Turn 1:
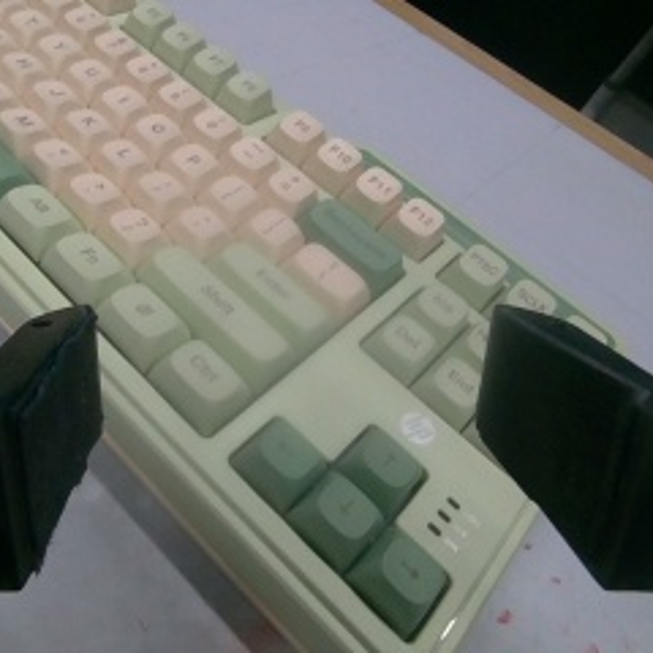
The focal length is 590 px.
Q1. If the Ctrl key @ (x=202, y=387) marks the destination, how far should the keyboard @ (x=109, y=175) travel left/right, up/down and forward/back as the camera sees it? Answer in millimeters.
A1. 33 mm to the right, 65 mm down, 44 mm back.

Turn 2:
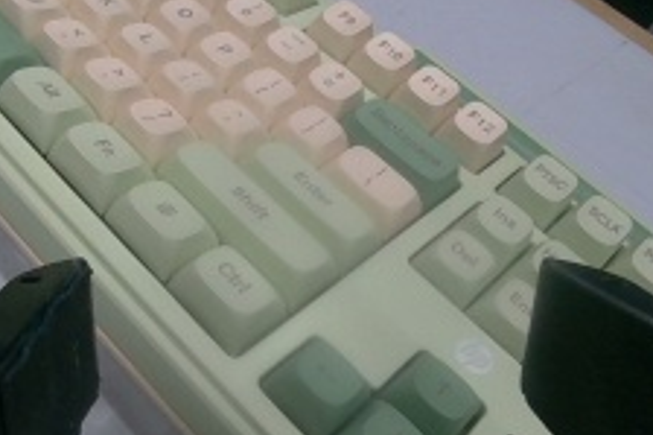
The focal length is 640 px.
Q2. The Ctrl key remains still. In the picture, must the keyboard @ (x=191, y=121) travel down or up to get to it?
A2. Down.

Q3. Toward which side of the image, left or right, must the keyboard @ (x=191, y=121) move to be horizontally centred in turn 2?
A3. Right.

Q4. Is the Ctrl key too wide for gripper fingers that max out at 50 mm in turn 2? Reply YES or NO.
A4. NO.

